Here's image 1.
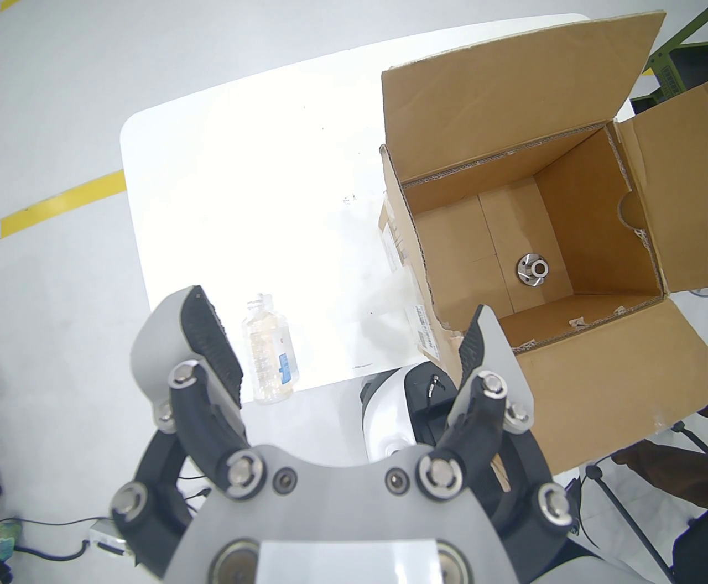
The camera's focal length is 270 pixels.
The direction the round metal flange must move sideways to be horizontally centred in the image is left.
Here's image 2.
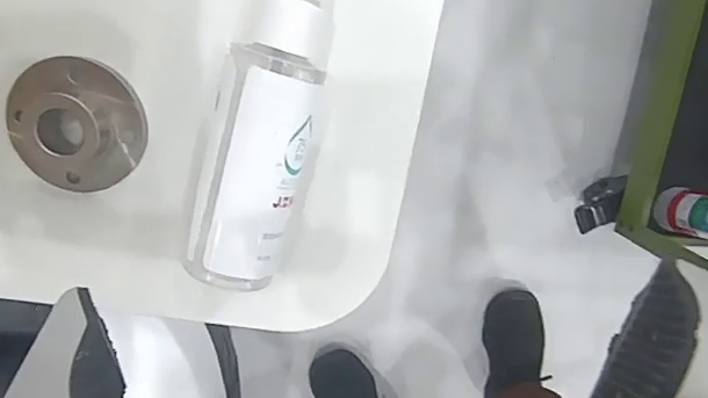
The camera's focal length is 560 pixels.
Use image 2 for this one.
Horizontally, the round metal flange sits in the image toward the left.
